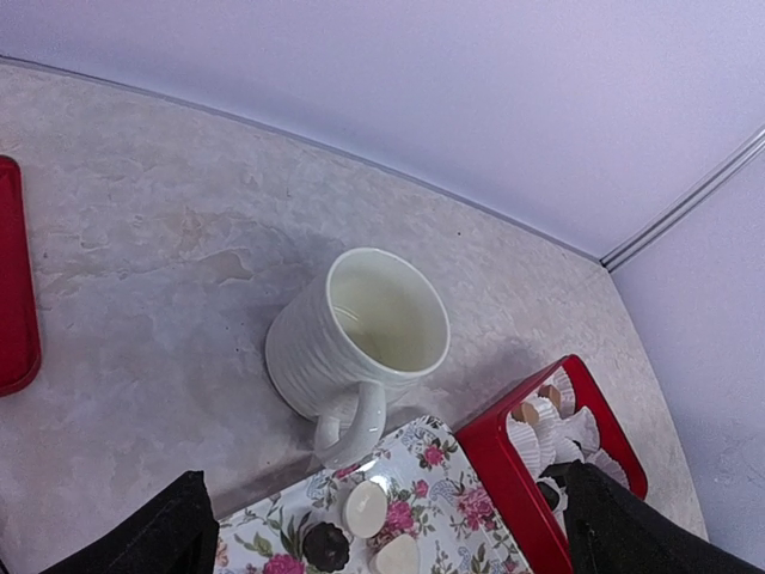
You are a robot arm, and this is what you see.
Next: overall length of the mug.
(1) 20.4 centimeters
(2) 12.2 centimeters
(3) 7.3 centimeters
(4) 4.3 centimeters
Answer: 2
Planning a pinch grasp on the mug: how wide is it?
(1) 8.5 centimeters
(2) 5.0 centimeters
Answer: 1
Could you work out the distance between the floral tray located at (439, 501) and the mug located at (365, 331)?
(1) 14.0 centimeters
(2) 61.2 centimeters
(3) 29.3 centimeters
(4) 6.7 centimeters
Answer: 1
